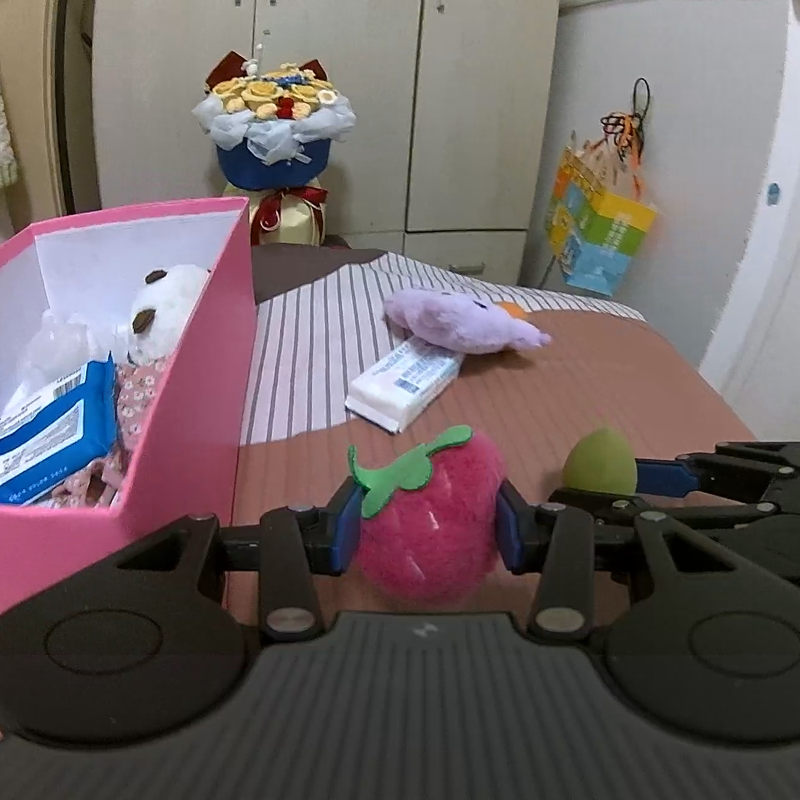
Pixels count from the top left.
<question>In the camera's image, would moving the strawberry plush located at (429, 506) straight to the left head it toward the green sponge?</question>
<answer>No.</answer>
<question>Would denying that the purple plush located at (463, 323) is to the left of the green sponge be a mistake?</question>
<answer>Yes.</answer>
<question>If a photographer sorted just the strawberry plush located at (429, 506) and the green sponge into near and far layers, would the green sponge go in the foreground or the background?</question>
<answer>The background.</answer>
<question>Suppose one were moved onto the camera's line of sight to the other, both keeping their distances. Which of the green sponge or the strawberry plush located at (429, 506) would do the blocking?</question>
<answer>The strawberry plush.</answer>
